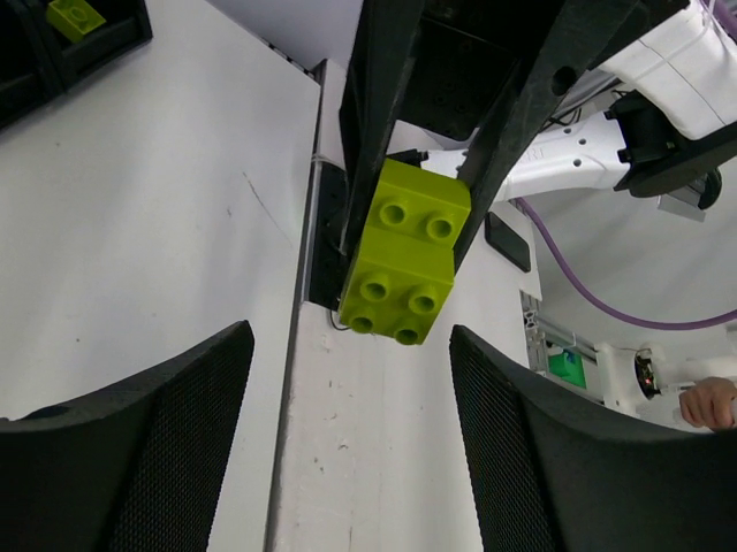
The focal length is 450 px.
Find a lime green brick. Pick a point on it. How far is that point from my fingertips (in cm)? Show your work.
Where the fingertips would meet: pixel (348, 332), depth ≈ 14.9 cm
Lime green brick: pixel (418, 204), depth ≈ 14.4 cm
Forward = object depth − fingertip depth = 14.4 − 14.9 = -0.5 cm
Right of the fingertips ≈ 2.2 cm
Down from the fingertips ≈ -4.1 cm
Distance = √(forward² + right² + down²) = √((-0.5)² + 2.2² + (-4.1)²) = 4.7 cm
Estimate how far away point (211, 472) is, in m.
0.113
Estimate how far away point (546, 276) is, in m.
1.328
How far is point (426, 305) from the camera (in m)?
0.143
